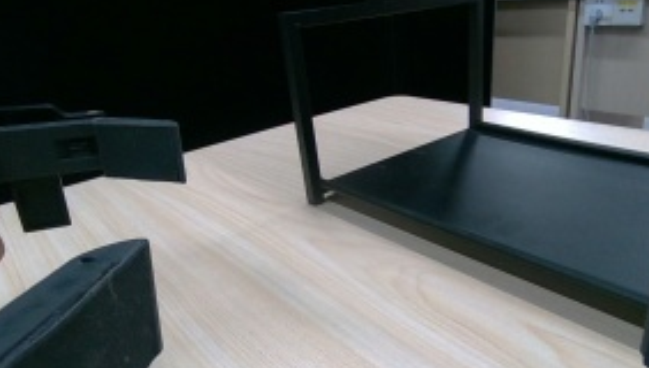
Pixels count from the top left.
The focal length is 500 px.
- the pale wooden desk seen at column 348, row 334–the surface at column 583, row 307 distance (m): 0.117
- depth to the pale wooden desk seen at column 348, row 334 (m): 0.241
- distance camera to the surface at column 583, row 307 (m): 0.237
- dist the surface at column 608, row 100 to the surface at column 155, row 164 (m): 1.683
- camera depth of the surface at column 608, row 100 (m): 1.565
